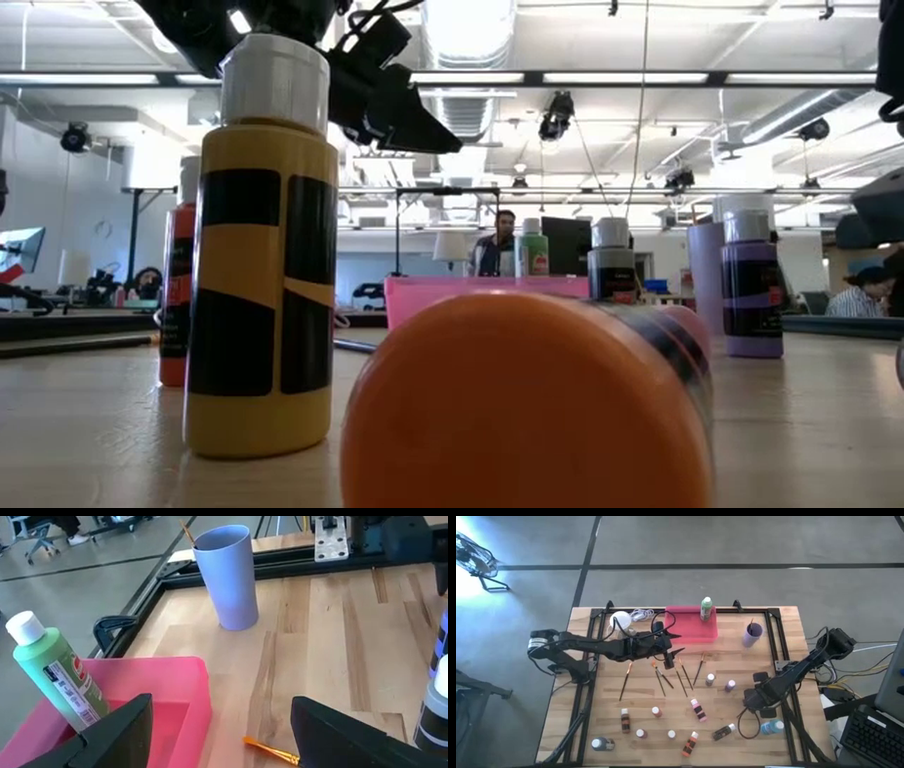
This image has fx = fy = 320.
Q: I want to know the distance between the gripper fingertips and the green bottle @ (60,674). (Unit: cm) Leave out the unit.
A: 25.1
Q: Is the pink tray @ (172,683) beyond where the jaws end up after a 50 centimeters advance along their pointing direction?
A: no
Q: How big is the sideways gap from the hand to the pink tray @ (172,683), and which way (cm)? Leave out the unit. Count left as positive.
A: 3.5
